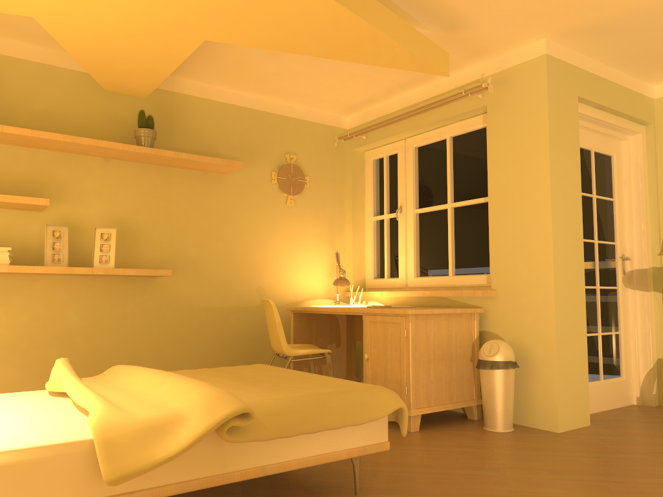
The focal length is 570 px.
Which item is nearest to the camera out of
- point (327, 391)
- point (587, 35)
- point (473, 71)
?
point (327, 391)

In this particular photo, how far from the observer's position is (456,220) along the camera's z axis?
4286mm

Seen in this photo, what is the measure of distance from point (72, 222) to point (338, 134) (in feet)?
7.79

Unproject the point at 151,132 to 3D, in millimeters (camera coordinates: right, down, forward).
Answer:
(-1206, -773, 3840)

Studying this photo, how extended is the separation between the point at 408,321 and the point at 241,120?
2155mm

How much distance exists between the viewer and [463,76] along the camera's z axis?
4.09m

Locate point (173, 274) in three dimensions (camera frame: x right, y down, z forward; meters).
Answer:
(-1.14, 0.18, 4.12)

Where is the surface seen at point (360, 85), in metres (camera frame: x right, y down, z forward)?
(0.22, -1.24, 4.37)

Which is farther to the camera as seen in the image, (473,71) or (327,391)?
(473,71)

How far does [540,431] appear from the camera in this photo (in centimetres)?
341

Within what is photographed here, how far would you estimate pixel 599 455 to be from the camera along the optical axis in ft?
9.49

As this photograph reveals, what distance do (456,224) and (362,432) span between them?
7.69 feet

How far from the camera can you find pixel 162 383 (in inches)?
86.1

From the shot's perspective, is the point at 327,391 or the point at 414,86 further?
the point at 414,86

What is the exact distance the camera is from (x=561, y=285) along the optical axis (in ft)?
11.4

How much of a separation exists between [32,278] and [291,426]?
2364 millimetres

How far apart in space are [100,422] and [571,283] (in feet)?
9.39

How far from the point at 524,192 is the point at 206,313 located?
7.82 ft

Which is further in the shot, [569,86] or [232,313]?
[232,313]

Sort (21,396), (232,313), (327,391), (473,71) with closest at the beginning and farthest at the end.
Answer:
(327,391), (21,396), (473,71), (232,313)

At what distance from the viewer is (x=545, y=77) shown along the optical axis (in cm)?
355

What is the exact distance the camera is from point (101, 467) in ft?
5.36

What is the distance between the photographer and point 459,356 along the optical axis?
12.1 ft
